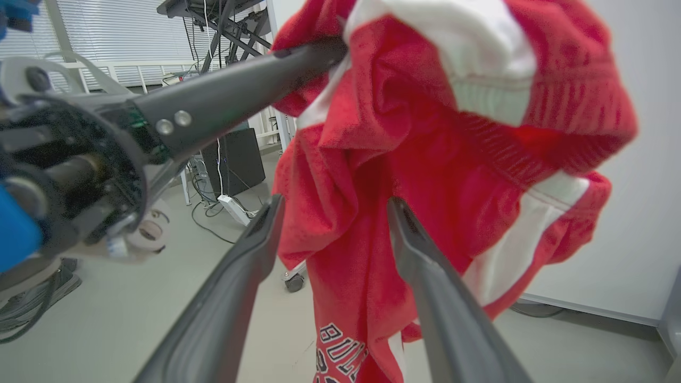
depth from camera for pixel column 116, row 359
About 30 inches from the camera.
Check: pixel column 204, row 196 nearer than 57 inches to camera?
No
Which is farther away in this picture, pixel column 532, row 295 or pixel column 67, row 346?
I'd go with pixel column 67, row 346.
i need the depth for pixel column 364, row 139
Close to 3 inches.
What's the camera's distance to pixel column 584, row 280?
Roughly 23 inches from the viewpoint.
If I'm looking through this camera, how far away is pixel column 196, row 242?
Estimated at 55 inches.
